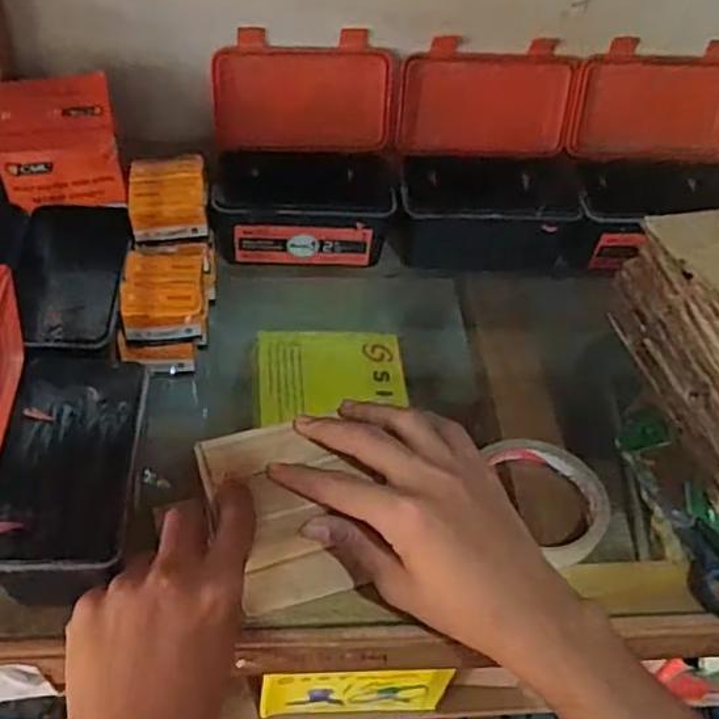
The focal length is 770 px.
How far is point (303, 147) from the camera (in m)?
0.556
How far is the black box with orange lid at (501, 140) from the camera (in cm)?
63.0
